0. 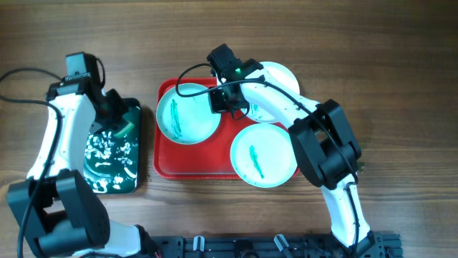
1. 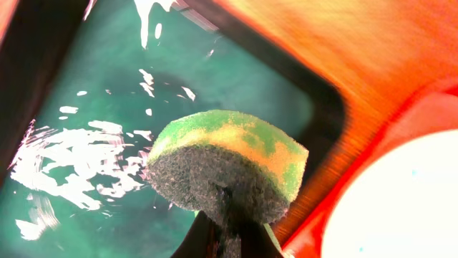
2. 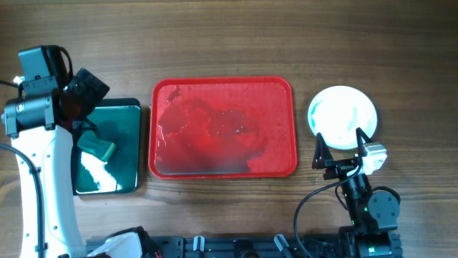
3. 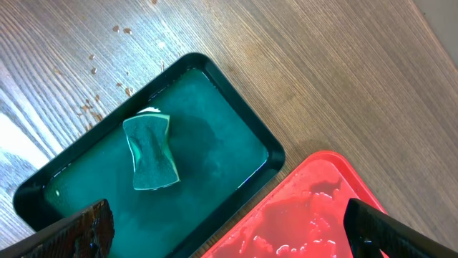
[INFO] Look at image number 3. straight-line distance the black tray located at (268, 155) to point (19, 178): 12.4 inches
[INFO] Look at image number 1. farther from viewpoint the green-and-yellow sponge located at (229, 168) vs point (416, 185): Point (416, 185)
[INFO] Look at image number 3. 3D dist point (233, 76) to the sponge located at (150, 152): 6.1 inches
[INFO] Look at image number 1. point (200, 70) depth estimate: 6.4 inches
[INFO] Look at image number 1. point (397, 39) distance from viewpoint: 6.6 inches
